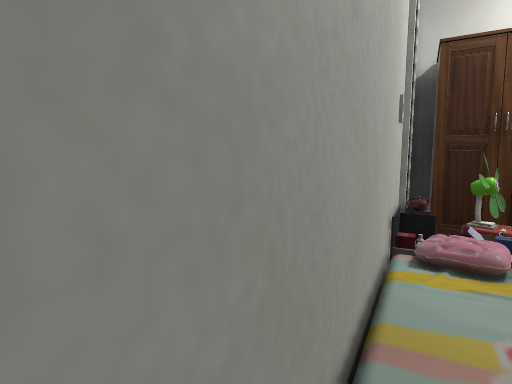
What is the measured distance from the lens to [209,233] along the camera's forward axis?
15.4 centimetres

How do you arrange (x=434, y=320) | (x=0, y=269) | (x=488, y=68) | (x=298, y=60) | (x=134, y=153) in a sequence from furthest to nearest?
(x=488, y=68)
(x=434, y=320)
(x=298, y=60)
(x=134, y=153)
(x=0, y=269)

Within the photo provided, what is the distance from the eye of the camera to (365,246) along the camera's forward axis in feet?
2.10

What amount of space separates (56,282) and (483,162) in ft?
8.69

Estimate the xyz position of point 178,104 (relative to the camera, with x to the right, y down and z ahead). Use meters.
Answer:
(-0.033, -0.038, 0.130)

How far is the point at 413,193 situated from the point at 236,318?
9.852 ft

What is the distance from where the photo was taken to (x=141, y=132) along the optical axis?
0.373ft

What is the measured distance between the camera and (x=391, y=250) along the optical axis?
1211 mm

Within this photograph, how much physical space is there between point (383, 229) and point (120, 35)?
39.03 inches

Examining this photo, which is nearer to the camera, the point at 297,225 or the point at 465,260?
the point at 297,225

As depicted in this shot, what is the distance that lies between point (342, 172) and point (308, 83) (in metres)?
0.17

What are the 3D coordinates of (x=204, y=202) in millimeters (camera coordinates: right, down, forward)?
(-25, 5, 149)

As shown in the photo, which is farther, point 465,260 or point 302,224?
point 465,260

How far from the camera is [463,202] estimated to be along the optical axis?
2.20m

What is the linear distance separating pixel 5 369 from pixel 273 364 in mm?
197

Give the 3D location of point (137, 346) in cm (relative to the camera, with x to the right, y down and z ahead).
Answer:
(-4.6, 6.0, 11.7)

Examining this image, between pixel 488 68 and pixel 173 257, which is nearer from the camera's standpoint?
pixel 173 257

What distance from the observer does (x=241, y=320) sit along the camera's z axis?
0.19 meters

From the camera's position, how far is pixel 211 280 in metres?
0.16

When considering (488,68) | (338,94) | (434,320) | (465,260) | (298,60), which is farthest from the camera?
(488,68)

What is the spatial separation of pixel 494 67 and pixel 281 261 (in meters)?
2.59

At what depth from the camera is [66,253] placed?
0.09m

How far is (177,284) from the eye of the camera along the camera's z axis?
0.14 meters
